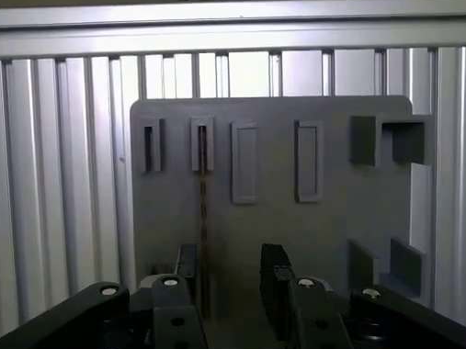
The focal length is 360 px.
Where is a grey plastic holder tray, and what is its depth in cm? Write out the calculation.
Pixel: (308, 173)
Edges: (134, 227), (409, 221)
Apparent span = √((409 − 134)² + (227 − 221)²) = 275 px
Actual span ≈ 20.5 cm
Distance = focal length × actual span / apparent span = 360 × 20.5 / 275 = 26.8 cm
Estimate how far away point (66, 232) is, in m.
0.275
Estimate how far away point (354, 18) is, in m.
0.267
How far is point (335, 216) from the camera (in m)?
0.268
